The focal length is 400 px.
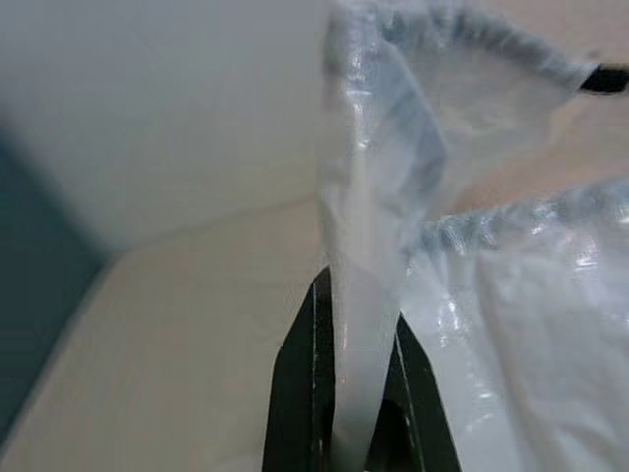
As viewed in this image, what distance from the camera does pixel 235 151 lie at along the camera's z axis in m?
0.806

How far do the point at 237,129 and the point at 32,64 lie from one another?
0.427 m

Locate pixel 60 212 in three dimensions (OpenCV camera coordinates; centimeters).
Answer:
(-53.7, -4.3, 81.9)

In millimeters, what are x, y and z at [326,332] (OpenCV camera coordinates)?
(2, 18, 73)

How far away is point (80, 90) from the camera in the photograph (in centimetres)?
78.9

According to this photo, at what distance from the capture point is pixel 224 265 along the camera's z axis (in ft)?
2.766

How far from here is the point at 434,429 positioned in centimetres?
6.1

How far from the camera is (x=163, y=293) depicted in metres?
0.823

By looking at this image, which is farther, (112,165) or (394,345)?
(112,165)

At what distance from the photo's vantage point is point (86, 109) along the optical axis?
79.7cm

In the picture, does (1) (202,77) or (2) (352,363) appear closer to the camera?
(2) (352,363)

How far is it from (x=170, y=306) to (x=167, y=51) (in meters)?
0.505

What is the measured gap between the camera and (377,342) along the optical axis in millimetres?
68

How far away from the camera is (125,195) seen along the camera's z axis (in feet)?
2.824

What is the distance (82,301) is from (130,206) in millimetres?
221

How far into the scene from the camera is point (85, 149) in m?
0.822

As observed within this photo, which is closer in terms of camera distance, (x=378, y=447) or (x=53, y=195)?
(x=378, y=447)

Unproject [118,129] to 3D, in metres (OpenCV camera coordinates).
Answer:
(-0.408, -0.213, 0.804)

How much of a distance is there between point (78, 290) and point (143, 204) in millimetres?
223

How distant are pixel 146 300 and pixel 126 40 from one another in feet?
1.714

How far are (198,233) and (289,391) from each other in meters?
0.894
